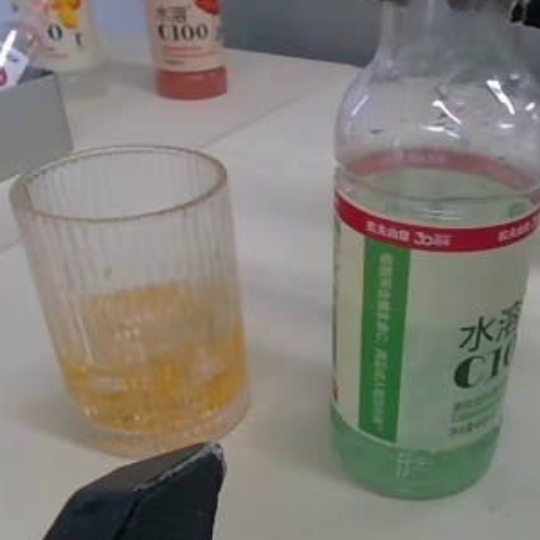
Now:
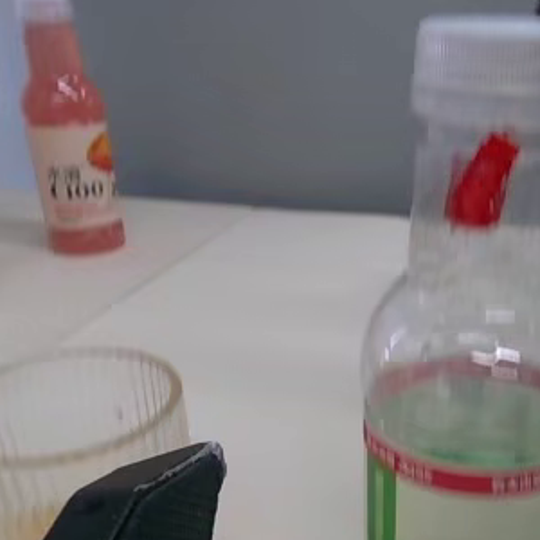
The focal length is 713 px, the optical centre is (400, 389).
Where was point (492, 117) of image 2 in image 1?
out of view
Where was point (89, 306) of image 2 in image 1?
[184, 144]
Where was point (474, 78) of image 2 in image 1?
out of view
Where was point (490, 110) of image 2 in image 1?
out of view
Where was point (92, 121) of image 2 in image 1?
out of view
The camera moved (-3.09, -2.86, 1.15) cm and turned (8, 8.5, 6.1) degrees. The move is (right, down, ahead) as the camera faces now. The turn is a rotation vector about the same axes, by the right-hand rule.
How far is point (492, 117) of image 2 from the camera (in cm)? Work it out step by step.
In image 1: out of view, so can't triangulate
Depth by eye: about 14.3 cm
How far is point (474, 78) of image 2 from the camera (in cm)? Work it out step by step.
In image 1: out of view, so can't triangulate
Depth by eye: about 14.1 cm
